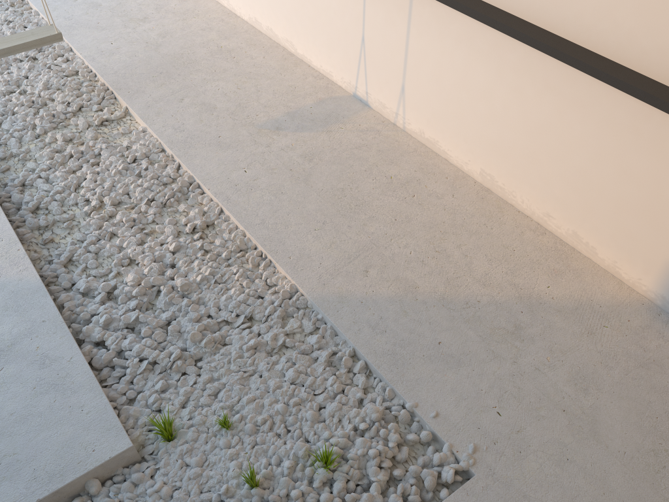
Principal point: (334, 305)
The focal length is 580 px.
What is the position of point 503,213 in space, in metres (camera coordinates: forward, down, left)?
(2.63, -0.42, -0.77)

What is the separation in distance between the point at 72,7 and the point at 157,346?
10.5 ft

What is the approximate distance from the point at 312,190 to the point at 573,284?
4.06 ft

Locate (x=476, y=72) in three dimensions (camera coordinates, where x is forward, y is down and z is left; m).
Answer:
(2.48, -1.00, -0.61)

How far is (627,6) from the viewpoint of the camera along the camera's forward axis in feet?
5.99

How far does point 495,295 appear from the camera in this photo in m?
2.31

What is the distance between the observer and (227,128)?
10.1ft

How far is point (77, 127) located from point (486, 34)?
2219mm

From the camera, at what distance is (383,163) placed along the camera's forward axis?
9.47 feet

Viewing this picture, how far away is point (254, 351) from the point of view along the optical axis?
2.18 metres

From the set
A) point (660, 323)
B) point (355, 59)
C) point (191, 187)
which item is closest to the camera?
point (660, 323)

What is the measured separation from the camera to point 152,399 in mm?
2012

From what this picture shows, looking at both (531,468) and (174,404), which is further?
(174,404)

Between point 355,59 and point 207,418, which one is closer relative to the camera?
point 207,418

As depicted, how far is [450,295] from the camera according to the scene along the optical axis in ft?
7.59

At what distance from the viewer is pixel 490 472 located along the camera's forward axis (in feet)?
6.00

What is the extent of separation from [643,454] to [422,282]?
0.99 metres

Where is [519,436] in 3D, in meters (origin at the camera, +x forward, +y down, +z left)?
(1.91, 0.43, -0.61)

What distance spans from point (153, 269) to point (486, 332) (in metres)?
1.37

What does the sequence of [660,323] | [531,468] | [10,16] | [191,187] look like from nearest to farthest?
1. [531,468]
2. [660,323]
3. [191,187]
4. [10,16]

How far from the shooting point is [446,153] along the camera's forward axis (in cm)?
288

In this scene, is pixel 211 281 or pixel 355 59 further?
pixel 355 59

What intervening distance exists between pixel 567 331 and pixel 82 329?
184 cm
